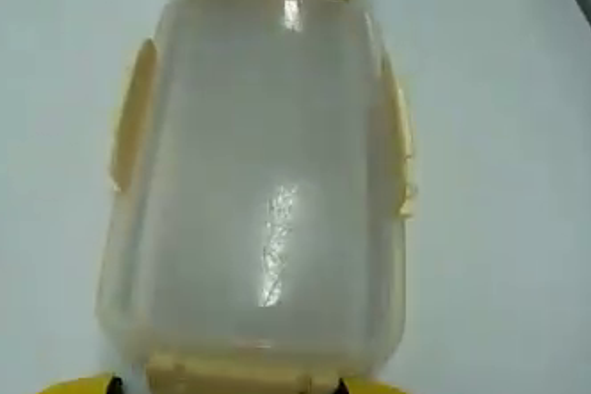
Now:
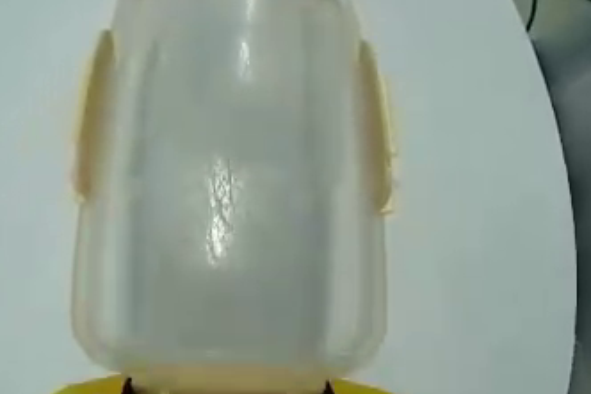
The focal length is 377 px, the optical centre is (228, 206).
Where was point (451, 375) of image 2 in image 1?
[540, 129]
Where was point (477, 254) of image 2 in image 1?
[527, 35]
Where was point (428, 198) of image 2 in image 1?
out of view
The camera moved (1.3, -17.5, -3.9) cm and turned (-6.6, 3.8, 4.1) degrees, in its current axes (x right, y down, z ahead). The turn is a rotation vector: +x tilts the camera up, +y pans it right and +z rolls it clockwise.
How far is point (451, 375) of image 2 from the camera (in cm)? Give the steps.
In image 1: (540, 129)
Lens distortion: too large to triangulate
Estimated depth ~ 18.8 cm
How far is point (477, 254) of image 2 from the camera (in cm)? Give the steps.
In image 1: (527, 35)
Lens distortion: too large to triangulate
Estimated depth ~ 20.4 cm
